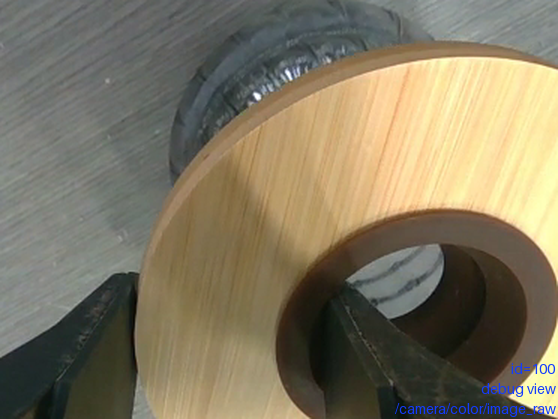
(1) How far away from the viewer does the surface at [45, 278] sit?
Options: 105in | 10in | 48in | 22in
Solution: 10in
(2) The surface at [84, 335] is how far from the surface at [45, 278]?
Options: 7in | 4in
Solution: 7in
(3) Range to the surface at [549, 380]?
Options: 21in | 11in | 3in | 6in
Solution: 6in
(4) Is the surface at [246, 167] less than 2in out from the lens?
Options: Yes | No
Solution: No
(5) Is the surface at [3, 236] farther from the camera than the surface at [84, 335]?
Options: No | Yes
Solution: Yes
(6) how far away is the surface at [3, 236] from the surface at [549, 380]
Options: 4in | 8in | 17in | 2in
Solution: 8in
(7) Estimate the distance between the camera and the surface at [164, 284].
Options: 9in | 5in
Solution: 5in
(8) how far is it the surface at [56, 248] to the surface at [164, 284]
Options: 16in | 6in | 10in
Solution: 6in
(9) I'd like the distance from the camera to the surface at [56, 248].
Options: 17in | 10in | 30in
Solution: 10in
